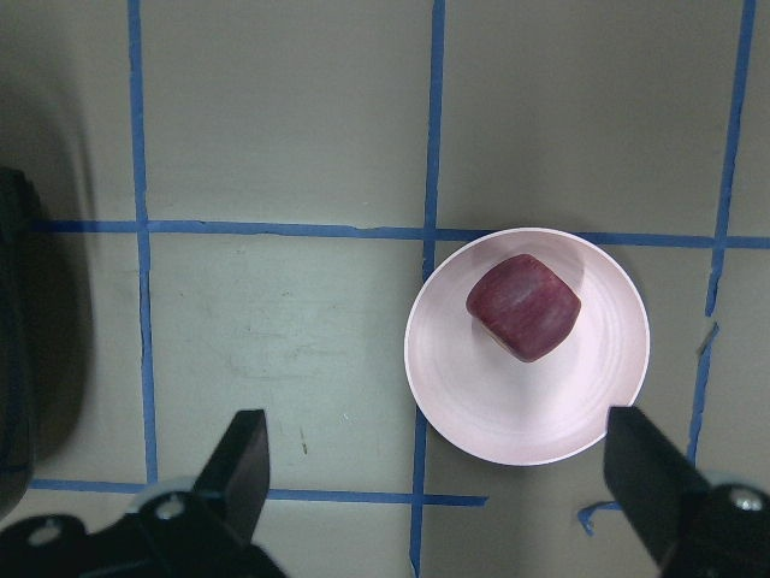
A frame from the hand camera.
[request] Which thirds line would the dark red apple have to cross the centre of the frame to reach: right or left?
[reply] left
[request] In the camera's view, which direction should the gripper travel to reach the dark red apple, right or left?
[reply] right
